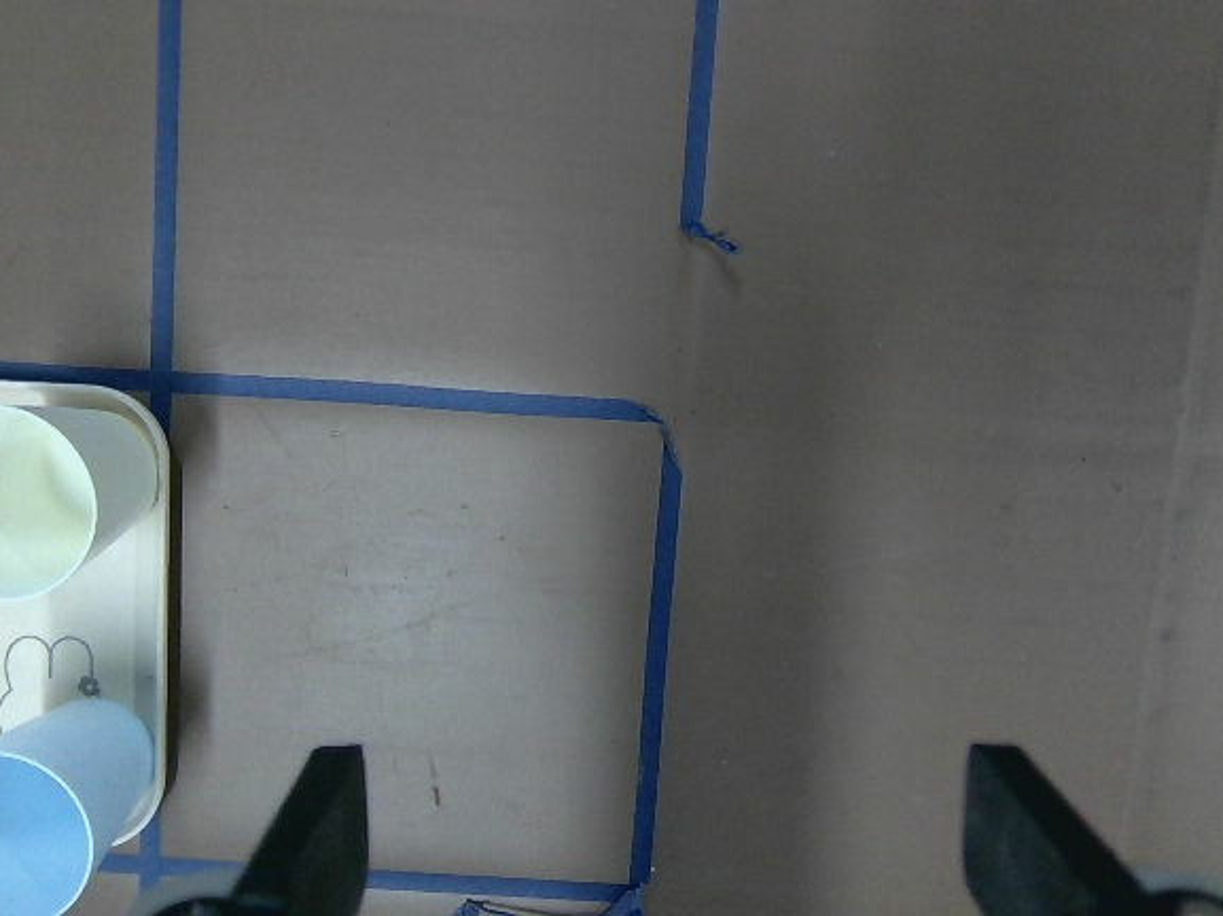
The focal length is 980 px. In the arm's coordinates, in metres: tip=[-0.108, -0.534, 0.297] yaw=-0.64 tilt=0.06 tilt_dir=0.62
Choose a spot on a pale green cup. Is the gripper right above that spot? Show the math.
Pale green cup: at (1, 505)
Spot straight below the gripper: (618, 497)
Gap right in the picture ≈ -0.281 m
Gap up in the picture ≈ 0.005 m
Picture right, in the arm's axes = (cos(yaw), sin(yaw)) = (cos(-0.64), sin(-0.64)) = (0.802, -0.597)
Picture up, in the arm's axes = (-sin(yaw), cos(yaw)) = (0.597, 0.802)
Move = gap right × picture right + gap up × picture up = -0.281 × (0.802, -0.597) + 0.005 × (0.597, 0.802) = (-0.222, 0.172) m
Target = tip + move = (-0.108, -0.534) + (-0.222, 0.172) = (-0.330, -0.362) m
Distance to move = √((-0.222)² + 0.172²) = 0.281 m
Lined up (within 0.02 m)? 0.281 ≥ 0.02, so no
